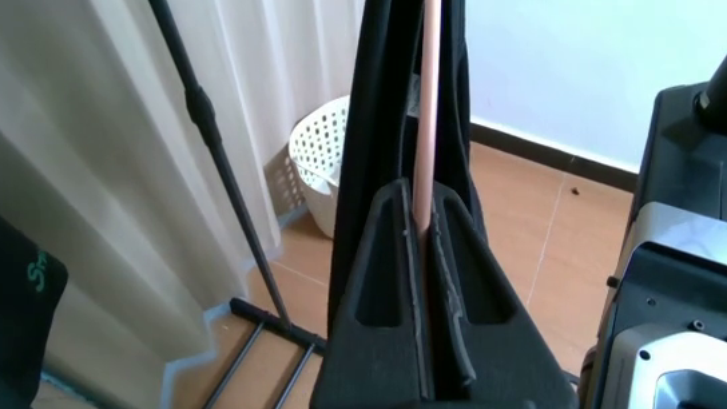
The spot at pixel (143, 206) and the spot at pixel (316, 302): which of them is farther from the lens?
=> The spot at pixel (316, 302) is farther.
From the camera's point of view, which is nearer: the spot at pixel (547, 217) or the spot at pixel (198, 400)?
=> The spot at pixel (198, 400) is in front.
how far is it the spot at pixel (316, 302) to the spot at pixel (286, 274)
Answer in m.
=> It comes to 0.15 metres.
Estimate the camera's range to the spot at pixel (286, 274). Answer in m.
=> 1.41 metres, roughly.
